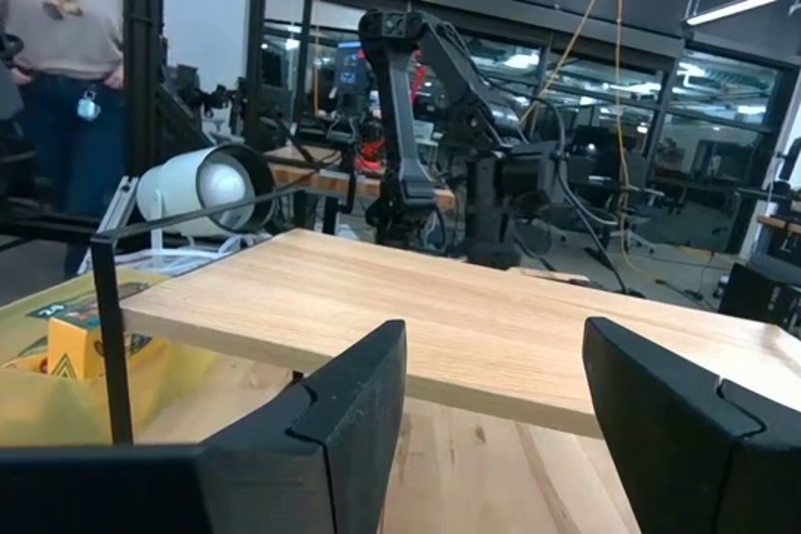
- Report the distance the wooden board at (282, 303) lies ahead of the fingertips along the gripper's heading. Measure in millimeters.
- Roughly 149 mm.
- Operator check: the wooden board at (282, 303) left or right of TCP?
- Left.
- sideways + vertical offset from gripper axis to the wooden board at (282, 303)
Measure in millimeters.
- 109 mm left / 58 mm down.
